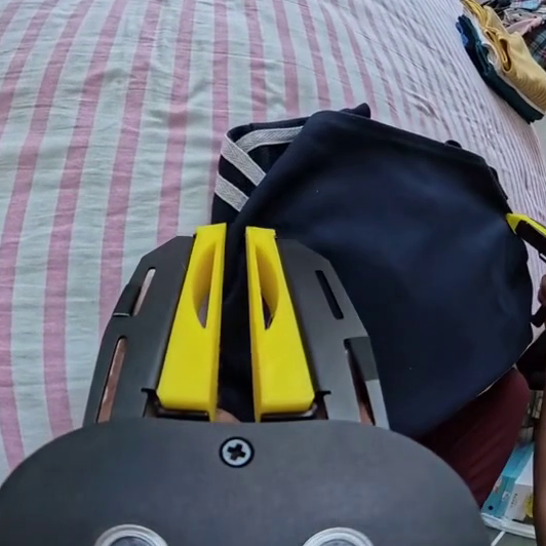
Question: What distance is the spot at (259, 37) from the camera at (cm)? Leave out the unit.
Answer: 27.6

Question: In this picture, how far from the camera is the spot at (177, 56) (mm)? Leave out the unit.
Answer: 231

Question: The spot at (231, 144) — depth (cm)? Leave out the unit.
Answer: 22.6

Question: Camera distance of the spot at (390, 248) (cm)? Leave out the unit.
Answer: 29.8

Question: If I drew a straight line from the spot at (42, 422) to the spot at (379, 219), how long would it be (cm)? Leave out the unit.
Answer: 35.8

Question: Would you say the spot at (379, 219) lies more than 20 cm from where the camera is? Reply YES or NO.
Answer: YES

